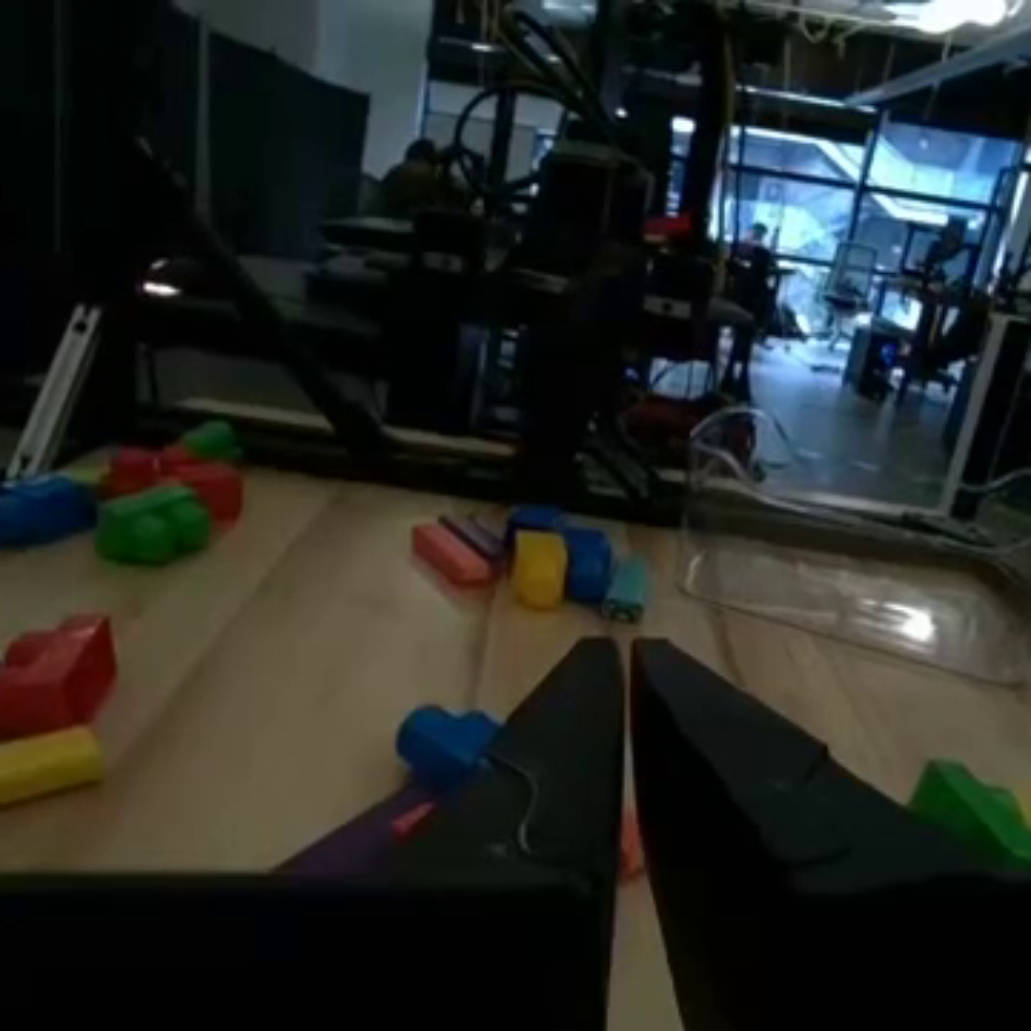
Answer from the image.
Euclidean distance the red block located at [44, 697] to the green block located at [158, 519] - 8 in.
proximity winner the red block located at [44, 697] vs the green block located at [158, 519] - The red block.
